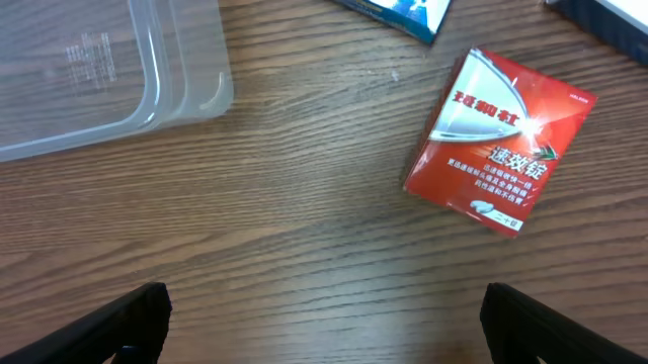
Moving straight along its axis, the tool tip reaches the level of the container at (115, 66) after 7.4 in.
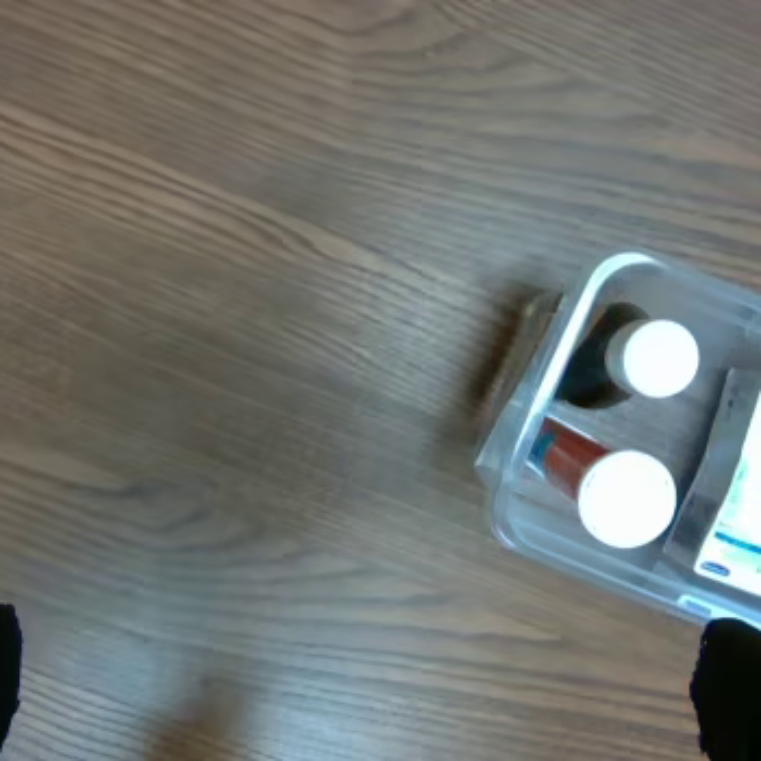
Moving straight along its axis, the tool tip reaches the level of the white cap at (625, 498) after 5.3 in.
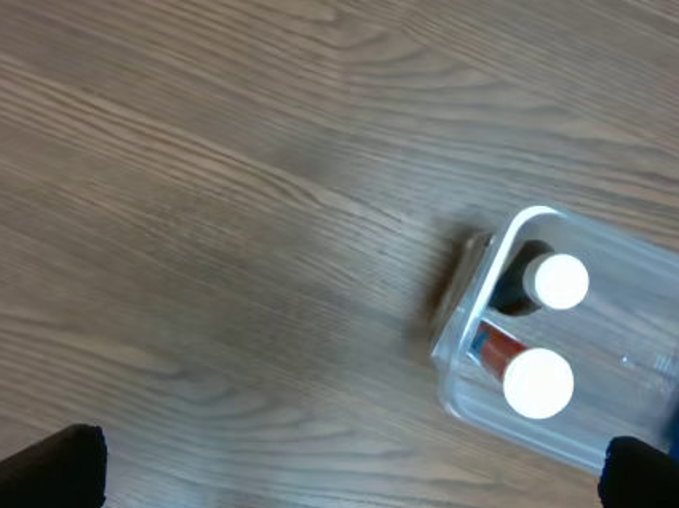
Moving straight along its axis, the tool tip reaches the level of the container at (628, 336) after 10.5 in.
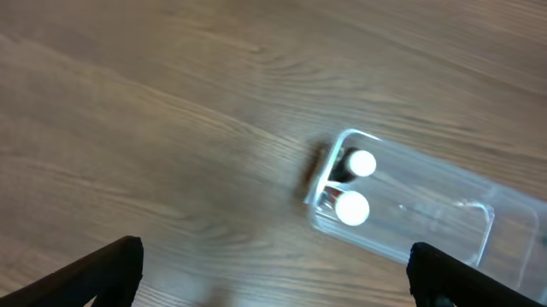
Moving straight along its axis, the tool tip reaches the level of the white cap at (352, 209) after 6.6 in.
